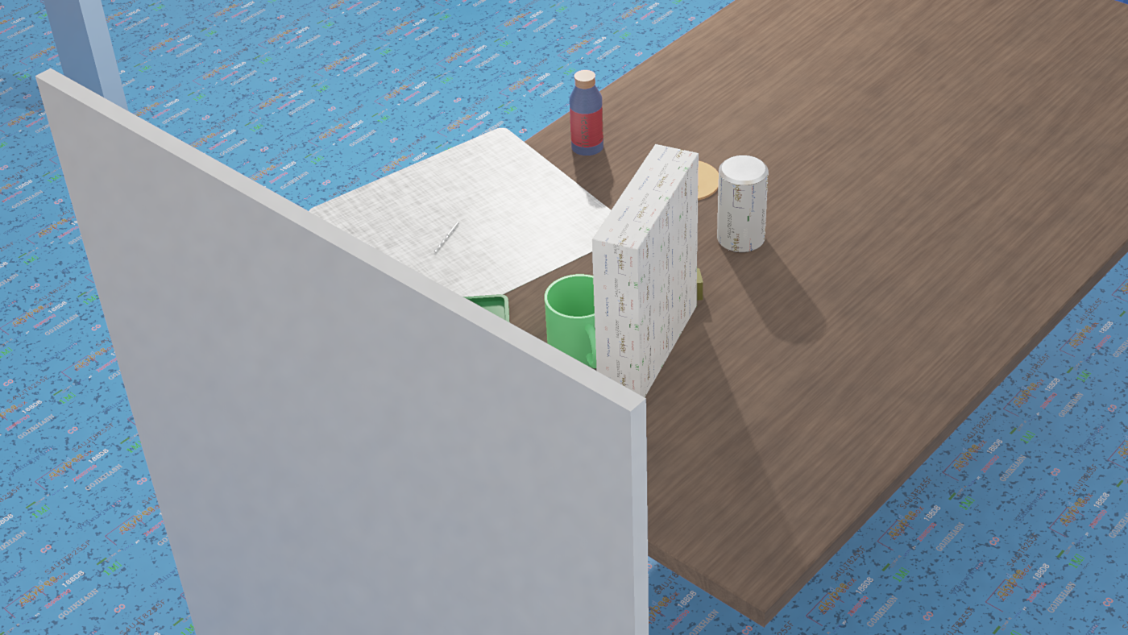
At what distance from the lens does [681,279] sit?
2116 millimetres

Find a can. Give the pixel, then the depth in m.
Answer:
(742,204), 2.240 m

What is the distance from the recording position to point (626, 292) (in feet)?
6.44

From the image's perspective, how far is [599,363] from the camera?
80.98 inches

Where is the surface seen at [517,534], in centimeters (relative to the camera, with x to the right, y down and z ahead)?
(-4.5, 21.0, 161.7)

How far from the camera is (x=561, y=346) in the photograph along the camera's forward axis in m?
2.12

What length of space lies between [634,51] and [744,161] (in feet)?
5.54

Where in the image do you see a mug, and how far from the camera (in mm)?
[567,328], 2090 mm

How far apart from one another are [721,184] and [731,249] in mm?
101

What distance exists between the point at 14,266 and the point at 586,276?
1672mm

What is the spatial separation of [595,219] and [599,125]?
0.571 feet

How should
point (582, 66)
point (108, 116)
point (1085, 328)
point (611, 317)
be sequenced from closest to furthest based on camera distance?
point (108, 116), point (611, 317), point (1085, 328), point (582, 66)

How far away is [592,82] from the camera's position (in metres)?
2.42

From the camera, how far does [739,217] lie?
2256 millimetres

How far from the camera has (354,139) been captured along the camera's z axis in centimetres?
366.2

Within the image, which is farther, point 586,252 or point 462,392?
point 586,252

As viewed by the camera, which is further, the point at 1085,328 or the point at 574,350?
the point at 1085,328

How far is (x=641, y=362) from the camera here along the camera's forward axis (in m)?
2.04

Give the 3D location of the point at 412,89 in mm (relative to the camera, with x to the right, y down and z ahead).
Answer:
(-344, -518, 3803)
